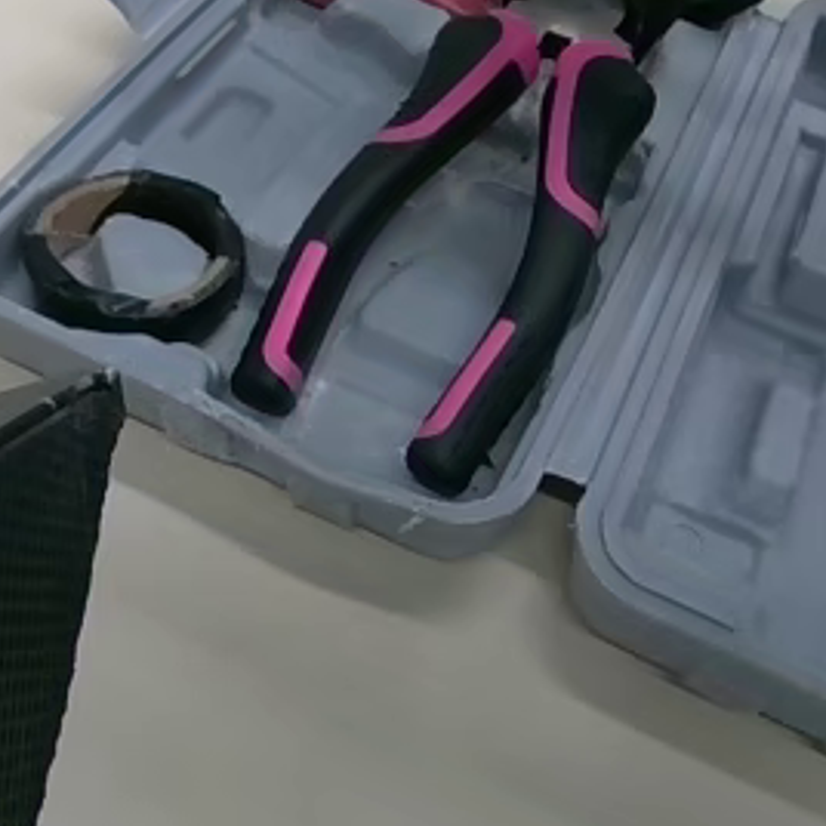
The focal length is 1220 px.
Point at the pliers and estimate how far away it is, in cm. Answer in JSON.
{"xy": [482, 66], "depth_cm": 25.5}
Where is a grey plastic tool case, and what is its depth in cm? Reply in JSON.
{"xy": [818, 183], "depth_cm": 27.8}
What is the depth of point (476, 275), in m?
0.258
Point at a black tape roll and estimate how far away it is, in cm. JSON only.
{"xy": [180, 204], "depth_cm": 24.7}
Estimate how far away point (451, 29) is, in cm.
26.6
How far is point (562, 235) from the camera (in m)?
0.235
